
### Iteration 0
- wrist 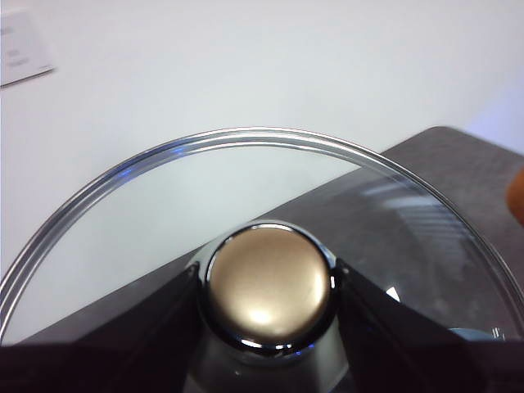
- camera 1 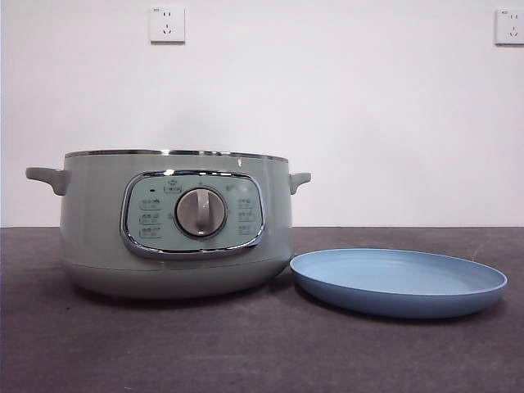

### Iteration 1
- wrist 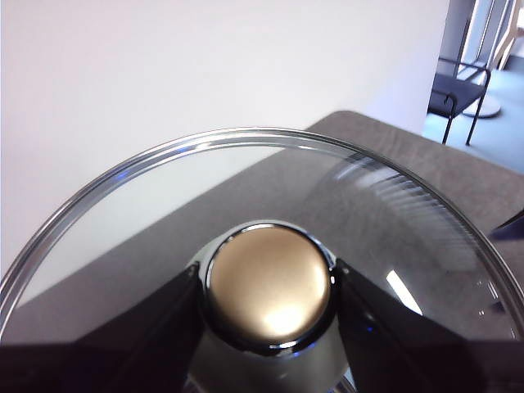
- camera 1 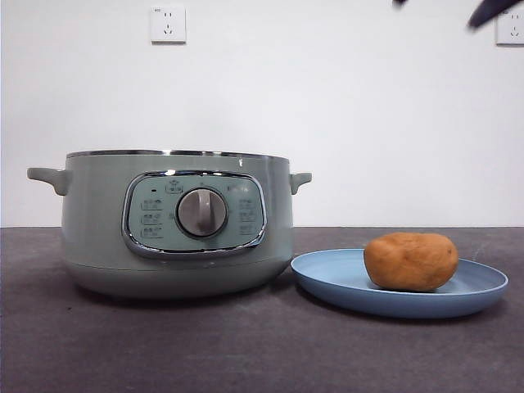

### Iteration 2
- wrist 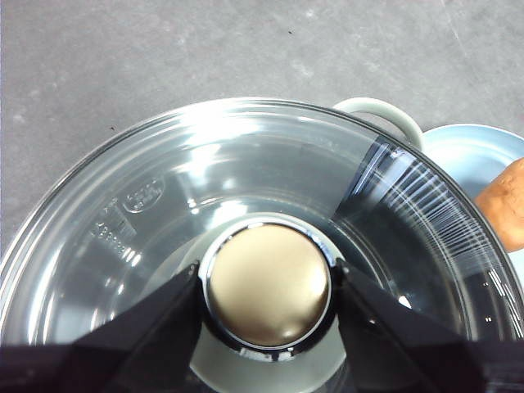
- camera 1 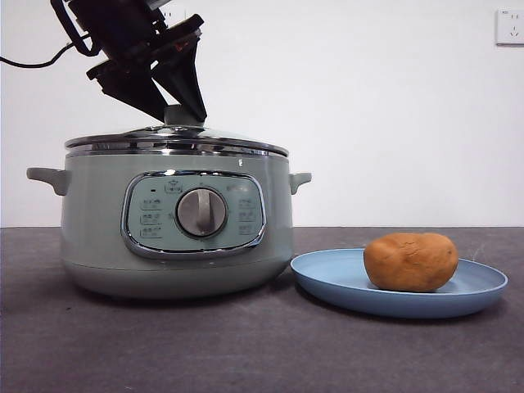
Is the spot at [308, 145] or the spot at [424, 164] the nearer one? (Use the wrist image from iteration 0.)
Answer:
the spot at [308, 145]
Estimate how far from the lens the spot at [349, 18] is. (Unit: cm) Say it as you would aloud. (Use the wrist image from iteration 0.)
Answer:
eighty centimetres
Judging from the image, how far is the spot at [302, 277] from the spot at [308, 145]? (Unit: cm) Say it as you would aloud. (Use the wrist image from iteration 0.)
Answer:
twelve centimetres
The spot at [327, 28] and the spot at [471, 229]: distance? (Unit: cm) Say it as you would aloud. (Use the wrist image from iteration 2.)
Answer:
thirty-three centimetres
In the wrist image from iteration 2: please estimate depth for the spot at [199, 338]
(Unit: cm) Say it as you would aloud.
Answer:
twelve centimetres
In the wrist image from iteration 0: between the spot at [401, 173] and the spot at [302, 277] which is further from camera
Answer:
the spot at [401, 173]
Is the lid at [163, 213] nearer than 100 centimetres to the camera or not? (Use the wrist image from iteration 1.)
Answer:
yes
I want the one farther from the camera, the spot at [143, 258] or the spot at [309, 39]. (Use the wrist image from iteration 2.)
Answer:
the spot at [309, 39]
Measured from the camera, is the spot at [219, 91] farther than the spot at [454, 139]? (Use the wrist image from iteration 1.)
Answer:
no
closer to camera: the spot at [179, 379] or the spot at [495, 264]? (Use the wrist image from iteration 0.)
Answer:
the spot at [179, 379]
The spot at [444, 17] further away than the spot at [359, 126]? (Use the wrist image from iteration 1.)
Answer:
yes
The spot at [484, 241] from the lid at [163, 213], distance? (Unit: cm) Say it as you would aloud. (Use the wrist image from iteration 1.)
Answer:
fifty-eight centimetres
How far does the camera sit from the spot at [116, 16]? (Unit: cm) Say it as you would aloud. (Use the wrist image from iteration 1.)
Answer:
fifty-eight centimetres
